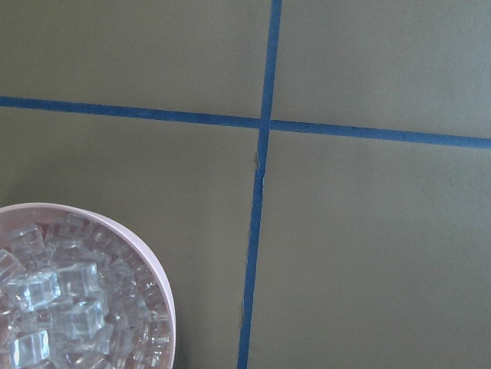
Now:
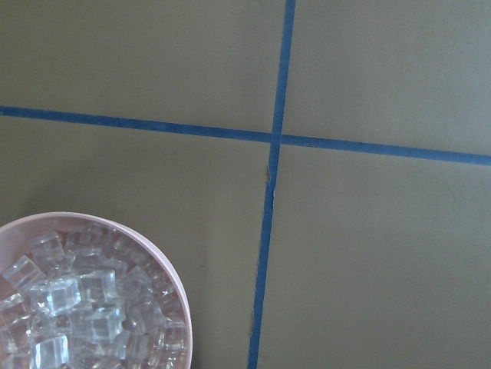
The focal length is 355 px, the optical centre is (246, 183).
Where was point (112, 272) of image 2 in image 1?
[93, 265]
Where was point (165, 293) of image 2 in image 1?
[148, 285]
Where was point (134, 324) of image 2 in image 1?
[118, 317]
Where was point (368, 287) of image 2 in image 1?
[362, 277]
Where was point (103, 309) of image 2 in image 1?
[84, 303]
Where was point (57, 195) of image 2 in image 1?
[38, 186]
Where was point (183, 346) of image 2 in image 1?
[169, 339]
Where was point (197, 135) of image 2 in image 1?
[182, 122]
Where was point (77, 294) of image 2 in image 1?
[57, 287]
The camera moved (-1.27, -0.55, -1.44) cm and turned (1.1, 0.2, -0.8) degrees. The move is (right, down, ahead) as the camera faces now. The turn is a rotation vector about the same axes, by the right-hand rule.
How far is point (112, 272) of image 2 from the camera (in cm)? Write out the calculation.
Same point in image 1: (93, 265)
Lens distortion: small
Without the rotation = (93, 265) rotated by (-1.1, -0.2, 0.8) degrees = (90, 270)
Disparity in x = 90 - 112 = -22 px
Pixels from centre = 90 - 246 = -156 px
Depth = (focal length * move right - pixels from centre * move ahead) / disparity = (355 * (-1.27) - (-156) * (-1.44)) / (-22) = (-450.85 - 224.64) / (-22) = -675.49 / (-22) = 30.7 cm
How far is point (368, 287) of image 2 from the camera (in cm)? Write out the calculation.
Same point in image 1: (362, 277)
Lens distortion: small
Without the rotation = (362, 277) rotated by (-1.1, -0.2, 0.8) degrees = (360, 286)
Disparity in x = 360 - 368 = -8 px, too small to triangulate
Depth ~ 36.9 cm
